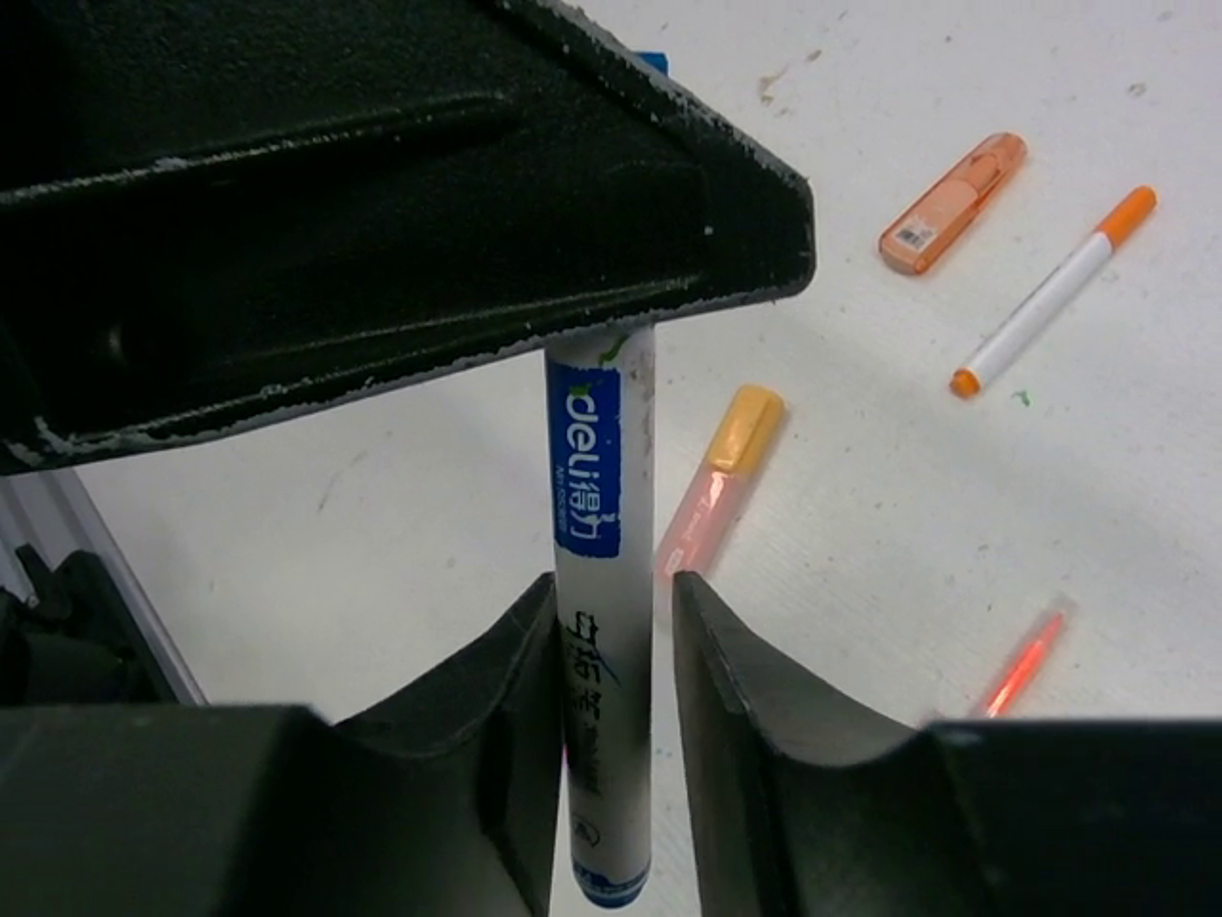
the orange highlighter at x=936, y=220 overall length = 9 cm.
camera-to-orange-tipped white marker at x=1037, y=310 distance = 32 cm.
closer: the pink highlighter at x=711, y=505 or the white pen at x=600, y=373 = The white pen.
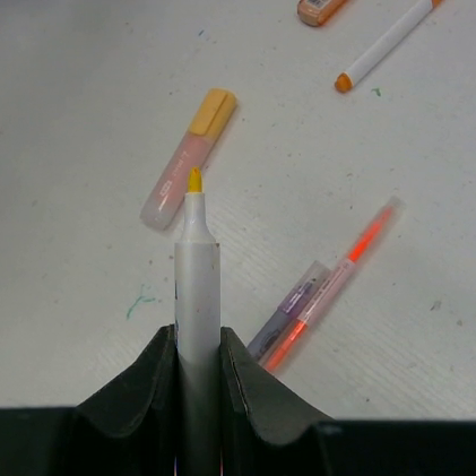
the pink highlighter at x=216, y=110 overall length = 12 cm.
camera-to-orange-tipped white marker at x=397, y=31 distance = 32 cm.
closer: the white pen at x=196, y=249 or the orange highlighter at x=313, y=311 = The white pen.
